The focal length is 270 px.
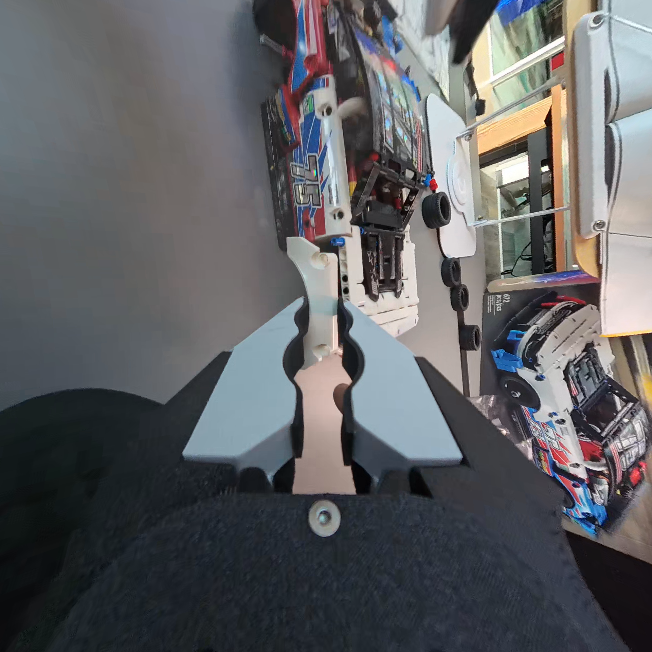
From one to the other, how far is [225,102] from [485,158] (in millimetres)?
2150

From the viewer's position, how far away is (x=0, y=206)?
10.6 cm

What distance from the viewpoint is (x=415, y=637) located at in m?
0.038

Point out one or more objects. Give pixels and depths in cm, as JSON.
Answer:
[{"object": "car", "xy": [317, 159], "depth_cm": 17.7}, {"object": "white stand", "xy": [455, 169], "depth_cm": 41.5}]

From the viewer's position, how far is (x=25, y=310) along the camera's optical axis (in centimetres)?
11.0

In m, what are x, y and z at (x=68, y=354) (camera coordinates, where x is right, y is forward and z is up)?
(-0.112, 0.119, -0.012)

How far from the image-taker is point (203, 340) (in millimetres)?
160

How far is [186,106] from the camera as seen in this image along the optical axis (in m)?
0.154

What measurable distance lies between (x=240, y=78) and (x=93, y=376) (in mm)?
198

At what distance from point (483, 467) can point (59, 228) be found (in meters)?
0.176

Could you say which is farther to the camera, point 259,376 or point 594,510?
point 594,510

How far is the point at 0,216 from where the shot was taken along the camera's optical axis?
0.346ft

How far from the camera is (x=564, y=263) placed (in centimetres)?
136.0

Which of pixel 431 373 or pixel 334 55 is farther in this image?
pixel 334 55

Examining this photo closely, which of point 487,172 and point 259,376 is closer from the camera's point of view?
point 259,376

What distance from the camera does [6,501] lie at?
0.306 ft

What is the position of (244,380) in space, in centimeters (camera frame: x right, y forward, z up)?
(-2.5, 8.3, -1.7)

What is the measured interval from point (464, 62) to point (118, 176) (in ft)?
2.075
